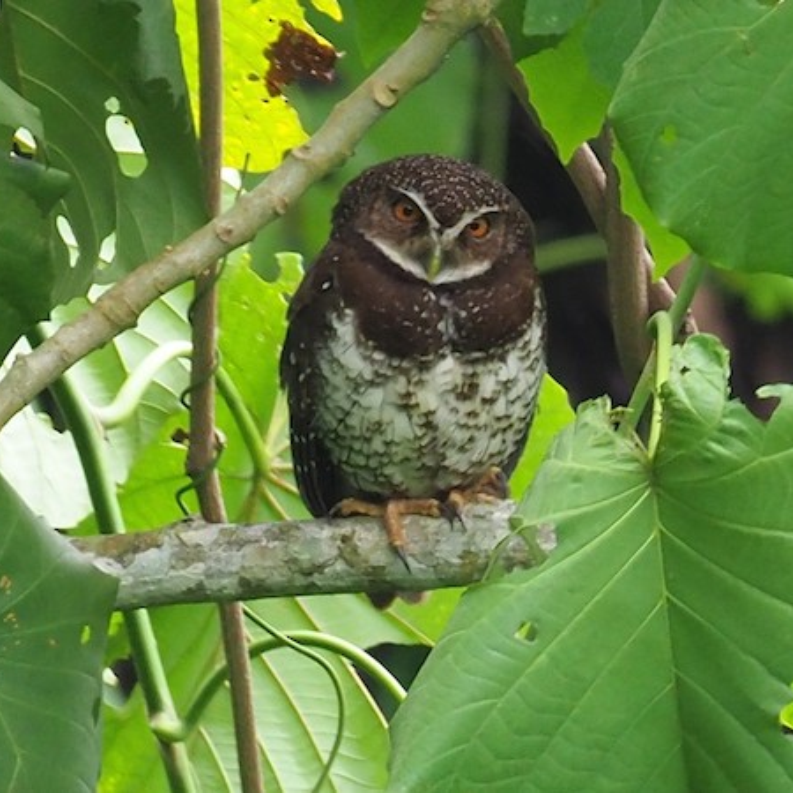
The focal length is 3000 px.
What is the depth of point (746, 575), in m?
1.030
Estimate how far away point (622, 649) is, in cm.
103.0
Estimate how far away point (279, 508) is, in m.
1.466
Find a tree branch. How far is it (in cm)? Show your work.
Location: (309, 555)
Edges: (97, 566), (552, 545)
Apparent size = sqrt((552 - 97)^2 + (566 - 545)^2) = 455 px
Physical size: about 17.5 cm
Depth = focal length * physical size / apparent size = 3000 * 17.5 / 455 = 115.4 cm
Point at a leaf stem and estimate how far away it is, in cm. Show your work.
Location: (134, 619)
Edges: (39, 330), (187, 792)
Apparent size = sqrt((187 - 39)^2 + (792 - 330)^2) = 485 px
Physical size: about 20.0 cm
Depth = focal length * physical size / apparent size = 3000 * 20.0 / 485 = 123.7 cm
